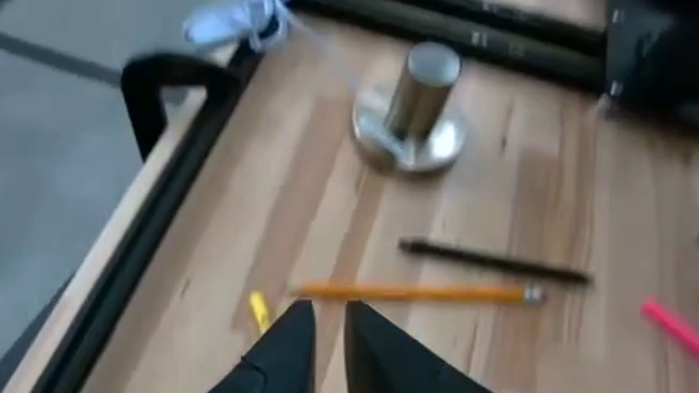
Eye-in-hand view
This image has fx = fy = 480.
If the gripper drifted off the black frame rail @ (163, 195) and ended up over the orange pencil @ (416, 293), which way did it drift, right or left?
right
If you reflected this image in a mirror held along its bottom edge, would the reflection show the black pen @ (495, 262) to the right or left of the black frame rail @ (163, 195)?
right
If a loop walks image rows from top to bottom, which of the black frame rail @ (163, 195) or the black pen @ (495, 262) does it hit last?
the black pen
